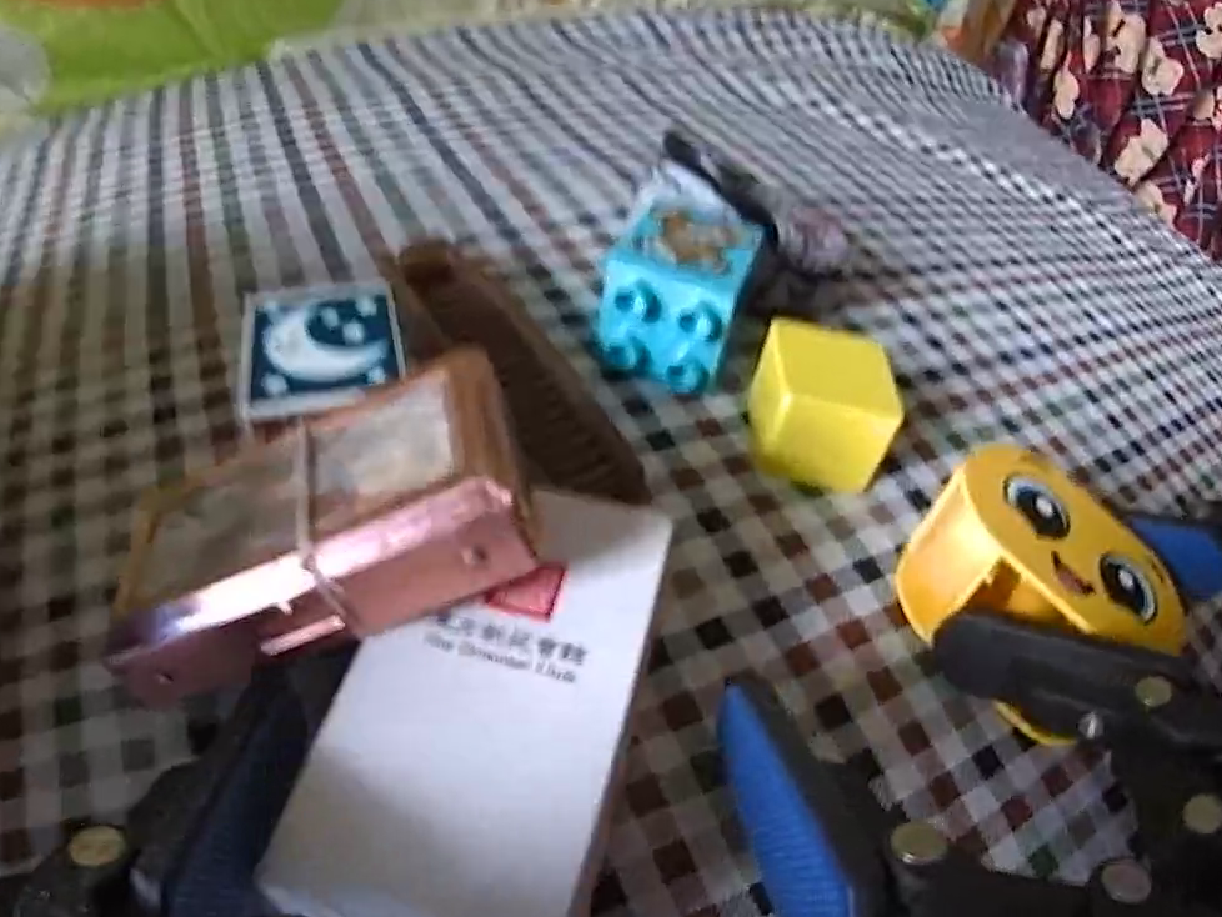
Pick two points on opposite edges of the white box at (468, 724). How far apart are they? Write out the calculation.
True size ~ 4.0 cm
Opposite edges: (337, 693), (623, 762)
Size in pixels = sqrt((623 - 337)**2 + (762 - 693)**2) = 294 px
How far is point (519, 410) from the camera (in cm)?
16.1
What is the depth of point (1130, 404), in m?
0.202
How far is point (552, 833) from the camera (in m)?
0.090
